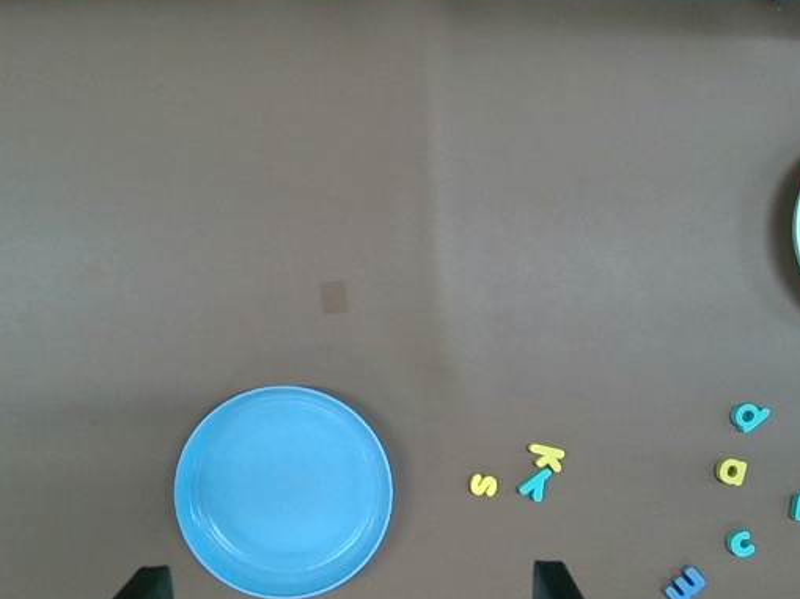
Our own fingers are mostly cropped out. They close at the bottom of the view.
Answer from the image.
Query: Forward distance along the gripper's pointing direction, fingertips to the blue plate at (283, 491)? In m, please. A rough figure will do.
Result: It's 0.40 metres.
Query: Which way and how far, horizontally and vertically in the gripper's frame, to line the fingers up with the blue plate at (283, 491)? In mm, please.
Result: Shift 95 millimetres to the left and 111 millimetres down.
